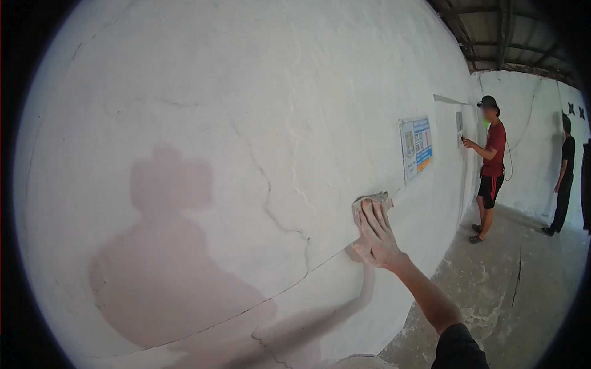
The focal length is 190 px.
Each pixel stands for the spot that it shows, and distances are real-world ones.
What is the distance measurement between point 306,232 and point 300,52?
271 mm

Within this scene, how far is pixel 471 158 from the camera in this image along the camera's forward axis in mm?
1816

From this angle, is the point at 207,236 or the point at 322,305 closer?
the point at 207,236

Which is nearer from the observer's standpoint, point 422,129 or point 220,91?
point 220,91

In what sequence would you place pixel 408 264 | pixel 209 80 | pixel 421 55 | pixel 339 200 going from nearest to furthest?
pixel 209 80 < pixel 339 200 < pixel 408 264 < pixel 421 55

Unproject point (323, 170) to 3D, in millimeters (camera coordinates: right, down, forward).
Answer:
(26, -24, 282)

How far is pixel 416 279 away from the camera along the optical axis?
0.34 meters

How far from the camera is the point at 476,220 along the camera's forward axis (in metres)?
1.86

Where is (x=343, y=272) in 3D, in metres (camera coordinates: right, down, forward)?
(0.088, 0.194, 0.398)

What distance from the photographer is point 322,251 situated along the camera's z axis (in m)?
0.30

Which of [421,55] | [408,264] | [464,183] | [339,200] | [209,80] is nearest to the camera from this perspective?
[209,80]

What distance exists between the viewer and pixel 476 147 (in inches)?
46.46

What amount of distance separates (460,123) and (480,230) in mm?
1542

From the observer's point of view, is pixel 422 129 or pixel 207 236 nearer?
pixel 207 236

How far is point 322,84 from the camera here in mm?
259

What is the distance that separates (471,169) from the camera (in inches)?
75.19

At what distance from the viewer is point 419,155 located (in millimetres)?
485

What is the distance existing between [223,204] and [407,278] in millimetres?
410

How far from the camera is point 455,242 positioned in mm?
1786

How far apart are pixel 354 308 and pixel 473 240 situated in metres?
2.30

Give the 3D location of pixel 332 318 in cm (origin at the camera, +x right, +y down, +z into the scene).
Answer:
(7.2, 34.5, 41.1)

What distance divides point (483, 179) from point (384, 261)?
2.25m

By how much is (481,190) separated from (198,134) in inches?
101.50
